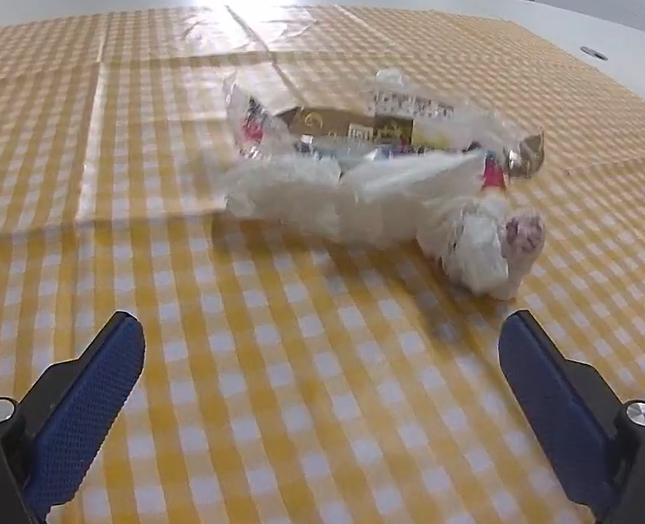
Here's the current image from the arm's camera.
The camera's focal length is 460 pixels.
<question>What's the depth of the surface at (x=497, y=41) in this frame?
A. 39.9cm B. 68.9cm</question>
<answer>B. 68.9cm</answer>
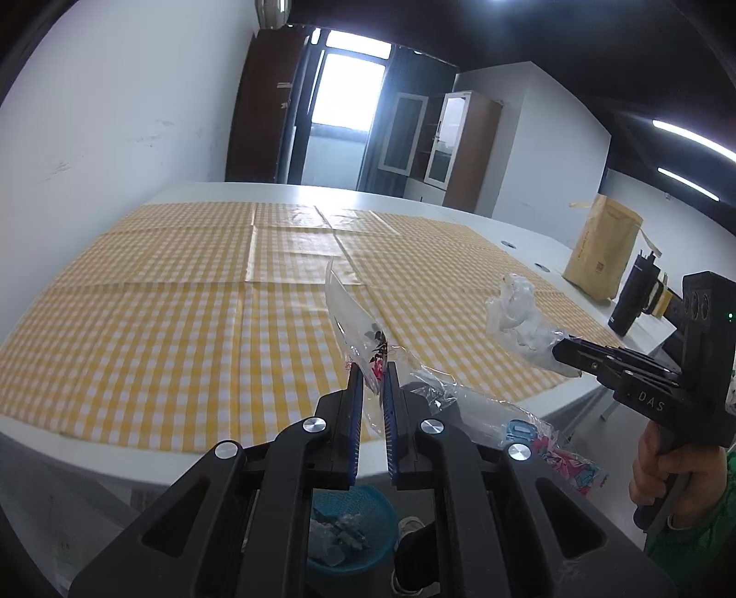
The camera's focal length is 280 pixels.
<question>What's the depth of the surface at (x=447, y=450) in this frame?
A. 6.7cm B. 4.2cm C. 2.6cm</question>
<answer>A. 6.7cm</answer>
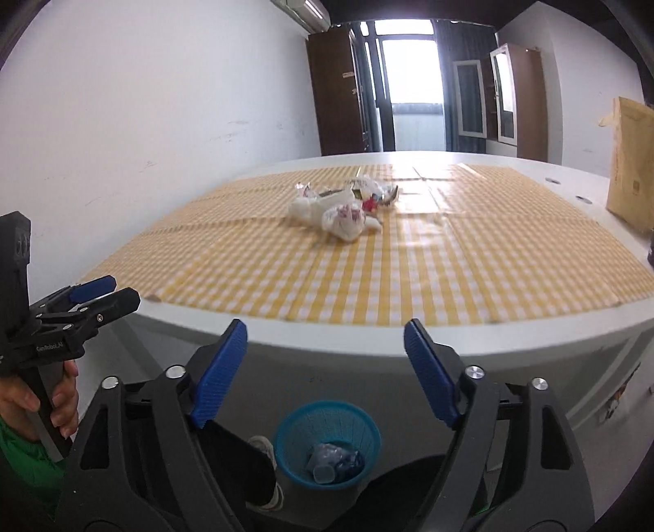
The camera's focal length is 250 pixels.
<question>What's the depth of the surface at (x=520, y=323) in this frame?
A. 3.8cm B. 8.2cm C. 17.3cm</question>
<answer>C. 17.3cm</answer>
